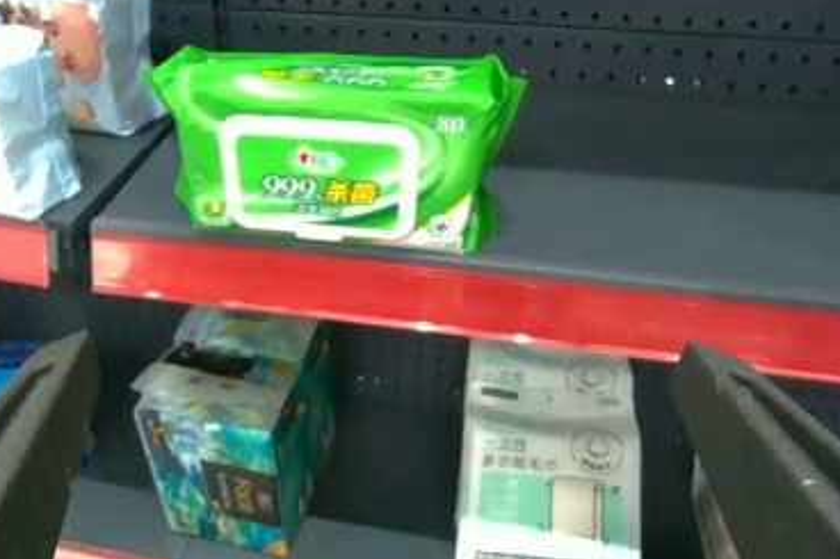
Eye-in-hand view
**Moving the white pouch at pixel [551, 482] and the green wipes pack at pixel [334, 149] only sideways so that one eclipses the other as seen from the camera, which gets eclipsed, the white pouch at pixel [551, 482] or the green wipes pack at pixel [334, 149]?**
the white pouch

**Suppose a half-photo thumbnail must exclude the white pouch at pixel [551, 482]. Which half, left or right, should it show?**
left

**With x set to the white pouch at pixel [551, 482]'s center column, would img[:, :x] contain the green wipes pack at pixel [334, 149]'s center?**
yes

